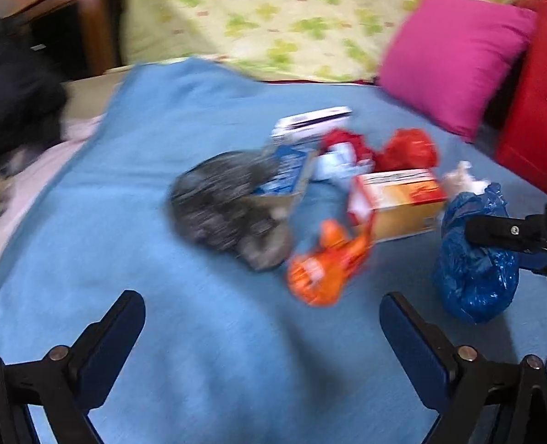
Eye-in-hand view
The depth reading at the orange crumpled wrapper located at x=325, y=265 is 207 mm.
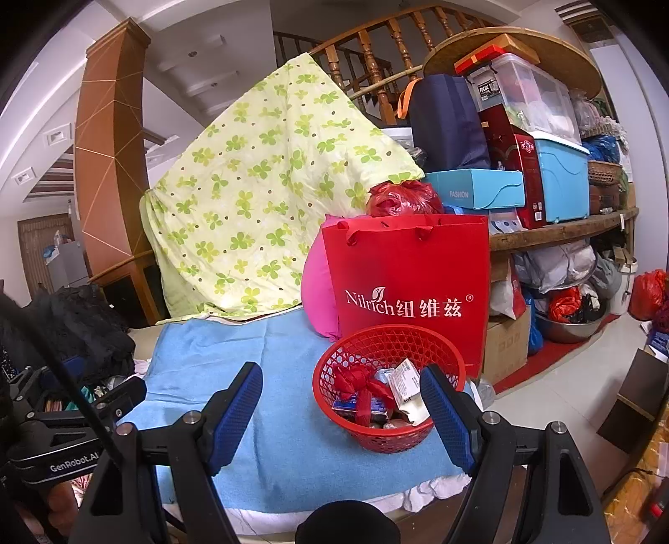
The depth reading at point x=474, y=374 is 483 mm.
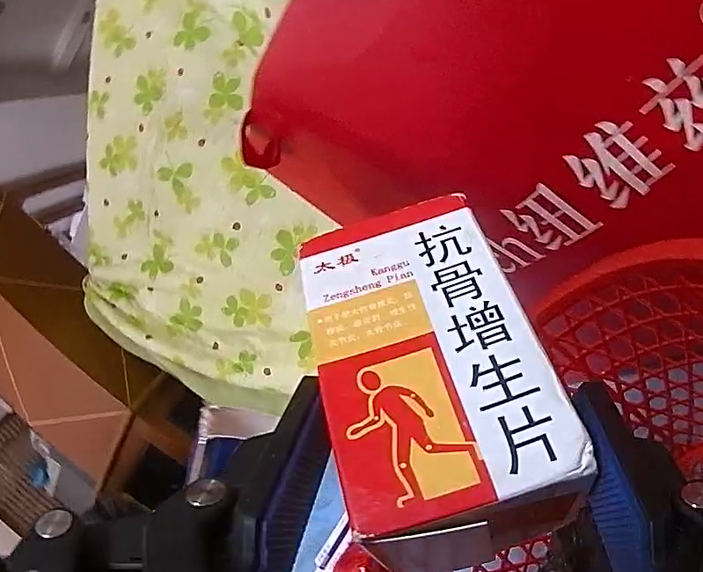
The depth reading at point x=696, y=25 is 146 mm.
